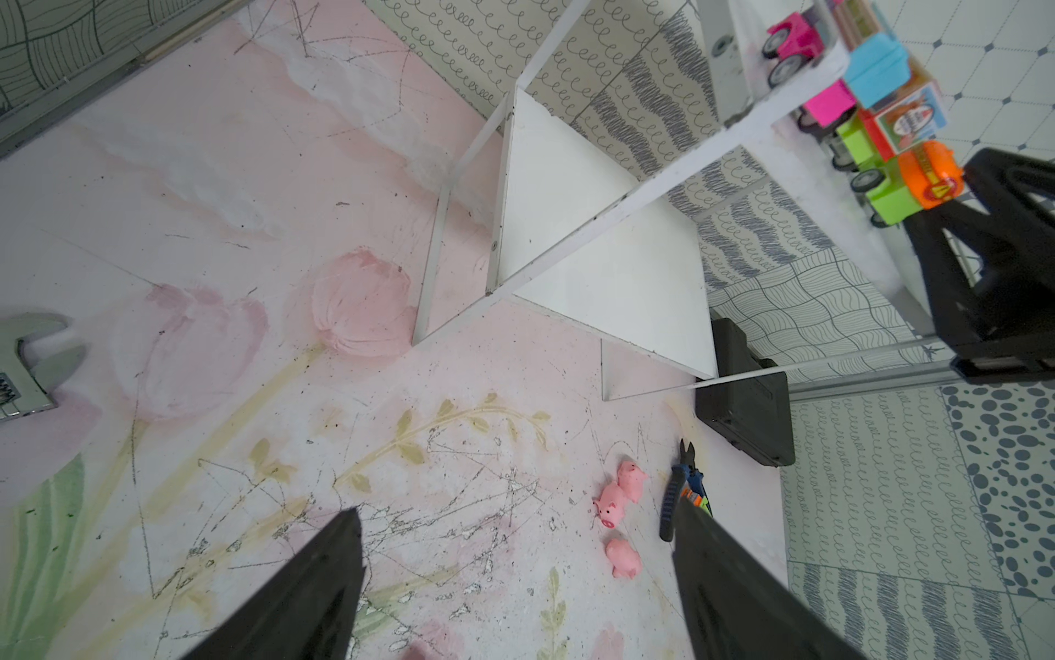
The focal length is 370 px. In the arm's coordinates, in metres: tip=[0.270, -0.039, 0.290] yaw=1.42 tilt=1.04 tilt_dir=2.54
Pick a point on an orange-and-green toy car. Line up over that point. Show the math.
Orange-and-green toy car: pixel (906, 184)
Spot straight below the gripper: (319, 509)
Error right in the picture ≈ 0.178 m
Error up in the picture ≈ 0.140 m
Picture right, in the arm's axes = (cos(yaw), sin(yaw)) = (cos(1.42), sin(1.42)) = (0.150, 0.989)
Picture up, in the arm's axes = (-sin(yaw), cos(yaw)) = (-0.989, 0.150)
Move = error right × picture right + error up × picture up = 0.178 × (0.150, 0.989) + 0.140 × (-0.989, 0.150) = (-0.112, 0.197) m
Target = tip + move = (0.270, -0.039) + (-0.112, 0.197) = (0.158, 0.158) m
Length of the move = √((-0.112)² + 0.197²) = 0.227 m
Lined up before the move (within 0.02 m)? 0.227 ≥ 0.02, so no
